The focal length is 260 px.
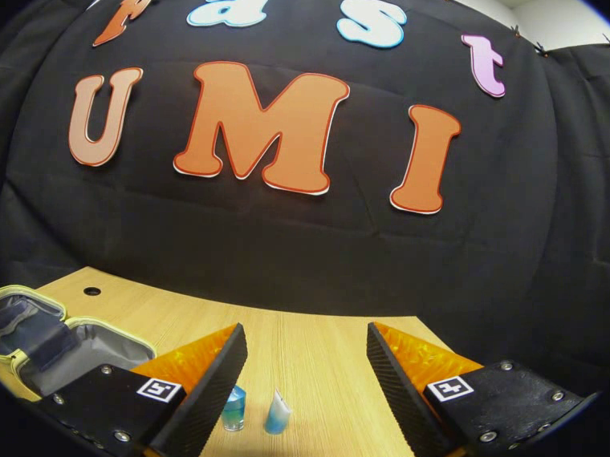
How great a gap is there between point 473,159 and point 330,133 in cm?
41.0

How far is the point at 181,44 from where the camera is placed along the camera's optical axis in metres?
0.430

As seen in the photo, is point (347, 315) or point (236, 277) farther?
point (347, 315)

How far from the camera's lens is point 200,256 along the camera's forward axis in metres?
0.593

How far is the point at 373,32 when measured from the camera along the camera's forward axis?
17.96 inches

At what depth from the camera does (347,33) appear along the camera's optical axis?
45.5 cm

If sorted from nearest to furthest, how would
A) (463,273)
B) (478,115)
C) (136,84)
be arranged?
(136,84) < (478,115) < (463,273)

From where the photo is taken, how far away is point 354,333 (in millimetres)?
620

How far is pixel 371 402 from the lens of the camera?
366 mm

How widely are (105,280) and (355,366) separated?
0.728m

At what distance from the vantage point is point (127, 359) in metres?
0.335

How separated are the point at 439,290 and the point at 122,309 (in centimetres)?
87.4

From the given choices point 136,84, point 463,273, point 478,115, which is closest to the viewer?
point 136,84

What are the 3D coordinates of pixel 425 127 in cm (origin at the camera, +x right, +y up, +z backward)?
(29.8, 27.5, -53.4)

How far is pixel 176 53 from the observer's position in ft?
1.428

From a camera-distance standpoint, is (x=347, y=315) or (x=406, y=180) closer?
(x=406, y=180)

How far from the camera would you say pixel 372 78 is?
1.614 ft

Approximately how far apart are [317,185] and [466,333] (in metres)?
0.831

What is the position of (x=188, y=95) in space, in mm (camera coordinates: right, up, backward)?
(-269, 340, -469)

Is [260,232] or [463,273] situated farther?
[463,273]

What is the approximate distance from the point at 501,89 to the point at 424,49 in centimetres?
30.8

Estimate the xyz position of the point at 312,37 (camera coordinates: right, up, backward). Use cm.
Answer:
(2.0, 52.0, -45.4)

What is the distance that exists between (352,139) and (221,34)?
0.462 meters
